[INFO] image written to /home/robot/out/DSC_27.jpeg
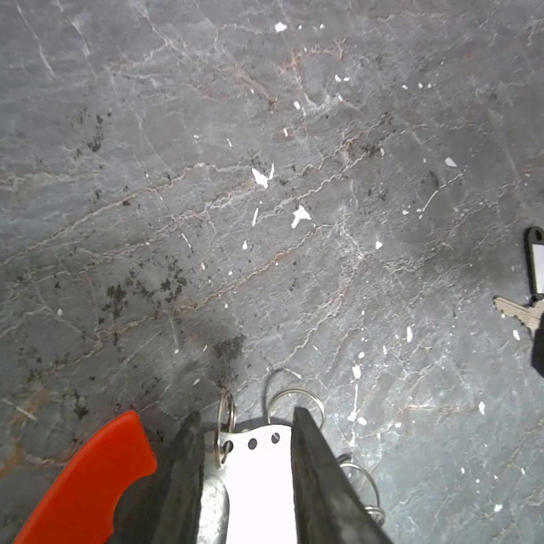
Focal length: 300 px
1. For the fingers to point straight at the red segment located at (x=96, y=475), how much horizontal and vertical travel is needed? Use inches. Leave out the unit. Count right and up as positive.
[-1.8, -0.5]
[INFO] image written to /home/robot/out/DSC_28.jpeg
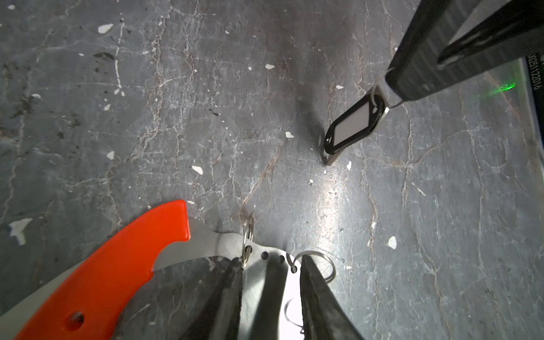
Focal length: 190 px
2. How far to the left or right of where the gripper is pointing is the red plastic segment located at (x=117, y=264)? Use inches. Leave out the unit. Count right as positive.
-2.8
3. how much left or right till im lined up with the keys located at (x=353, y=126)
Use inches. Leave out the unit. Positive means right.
+1.8
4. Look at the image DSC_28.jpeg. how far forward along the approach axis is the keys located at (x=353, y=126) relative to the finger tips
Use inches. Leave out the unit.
1.5
